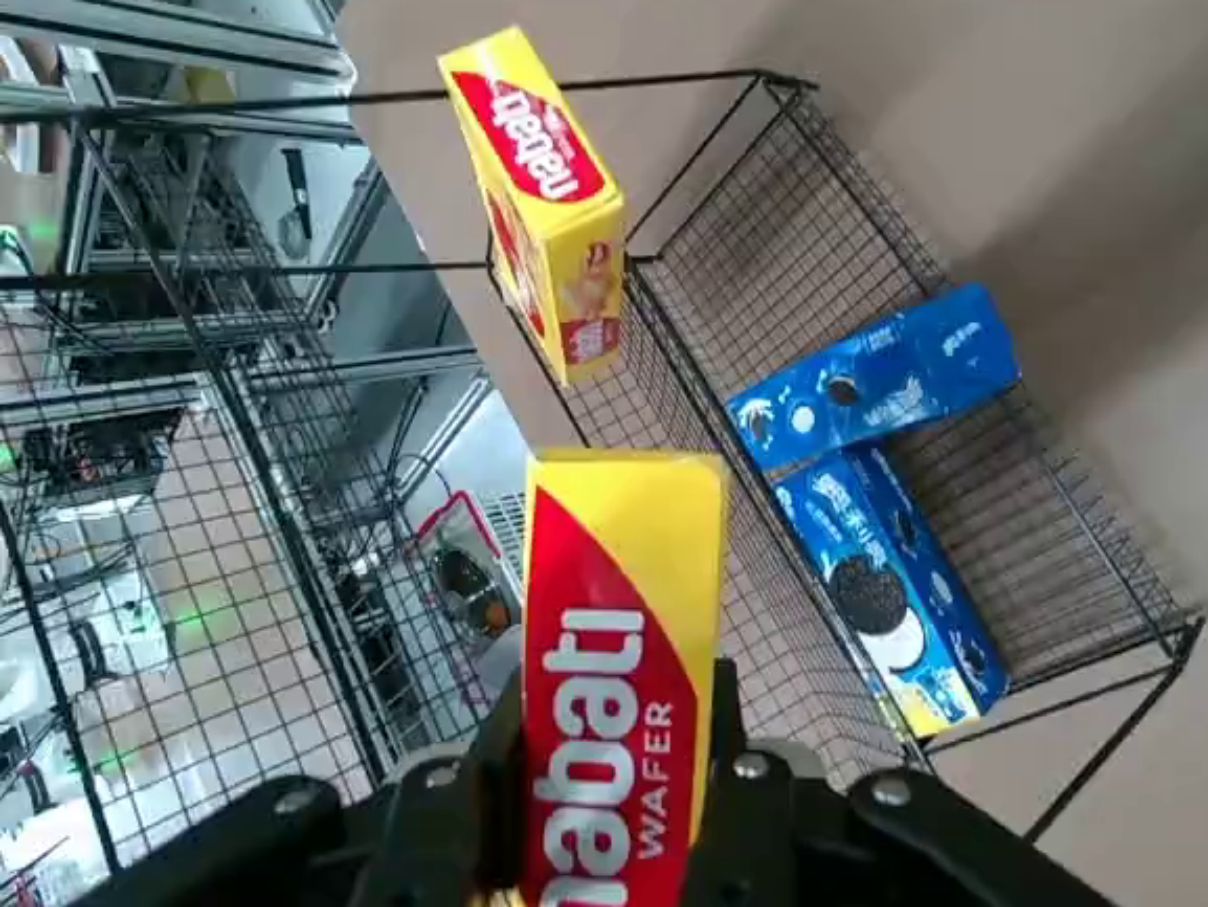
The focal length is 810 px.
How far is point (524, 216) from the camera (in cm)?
30.6
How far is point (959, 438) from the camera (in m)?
0.502
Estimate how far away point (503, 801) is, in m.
0.114
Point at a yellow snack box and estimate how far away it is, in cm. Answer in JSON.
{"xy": [624, 526], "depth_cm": 12.7}
